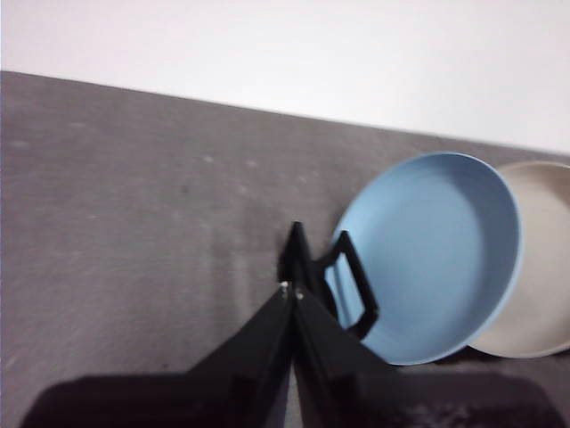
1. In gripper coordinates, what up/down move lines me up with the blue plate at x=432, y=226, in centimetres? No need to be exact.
8 centimetres down
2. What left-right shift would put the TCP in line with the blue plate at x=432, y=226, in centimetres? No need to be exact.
14 centimetres to the right
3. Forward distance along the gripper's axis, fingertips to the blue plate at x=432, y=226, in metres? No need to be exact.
0.25 metres
